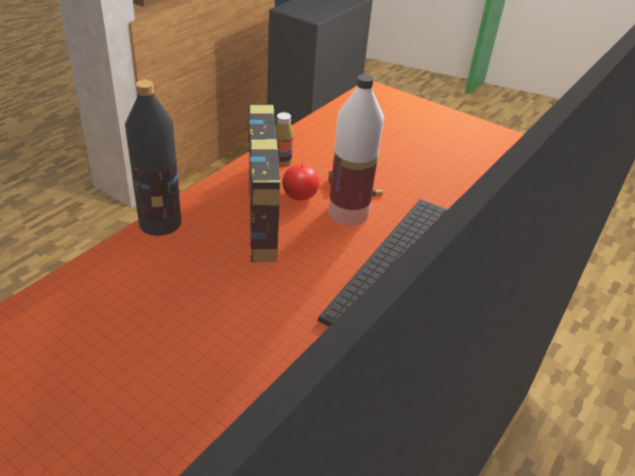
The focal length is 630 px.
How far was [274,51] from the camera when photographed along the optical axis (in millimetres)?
2504

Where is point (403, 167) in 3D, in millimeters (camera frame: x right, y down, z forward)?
(203, -168, 1514)

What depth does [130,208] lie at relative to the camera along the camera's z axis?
9.034ft

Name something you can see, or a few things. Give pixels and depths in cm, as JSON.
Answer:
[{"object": "box", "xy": [263, 184], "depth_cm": 110.2}, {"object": "bottle", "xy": [355, 155], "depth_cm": 121.9}]

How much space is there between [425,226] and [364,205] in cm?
13.4

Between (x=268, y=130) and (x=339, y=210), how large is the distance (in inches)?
8.71

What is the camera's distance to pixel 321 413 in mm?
388

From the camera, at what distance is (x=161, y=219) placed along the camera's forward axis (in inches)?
48.54

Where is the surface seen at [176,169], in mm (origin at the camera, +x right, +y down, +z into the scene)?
(-273, -133, 1204)

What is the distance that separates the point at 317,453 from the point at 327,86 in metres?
2.276

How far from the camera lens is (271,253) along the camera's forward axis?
1205mm

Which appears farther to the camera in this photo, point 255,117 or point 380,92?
point 380,92

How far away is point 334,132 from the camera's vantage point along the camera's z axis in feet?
5.323

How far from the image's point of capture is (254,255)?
120.4 cm

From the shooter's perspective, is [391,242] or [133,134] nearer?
[133,134]

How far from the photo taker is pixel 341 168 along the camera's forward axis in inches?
49.21

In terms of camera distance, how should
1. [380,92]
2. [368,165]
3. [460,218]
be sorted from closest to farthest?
[460,218], [368,165], [380,92]

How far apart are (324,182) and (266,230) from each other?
1.042 feet
